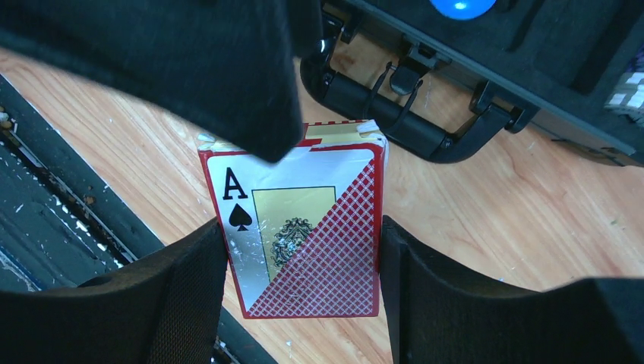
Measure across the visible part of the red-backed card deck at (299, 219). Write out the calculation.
Real size ≈ 6.2 cm
Opposite edges: (220, 221), (381, 218)
Apparent size = √((381 − 220)² + (221 − 218)²) = 161 px
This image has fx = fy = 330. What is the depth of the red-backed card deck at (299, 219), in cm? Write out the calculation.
Depth = focal length × real size ÷ apparent size = 330 × 6.2 ÷ 161 = 12.7 cm
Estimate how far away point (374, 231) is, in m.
0.126
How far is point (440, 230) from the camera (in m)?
0.258
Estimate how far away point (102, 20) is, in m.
0.054
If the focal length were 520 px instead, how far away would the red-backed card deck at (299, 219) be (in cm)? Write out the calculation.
Depth = focal length × real size ÷ apparent size = 520 × 6.2 ÷ 161 = 20.0 cm
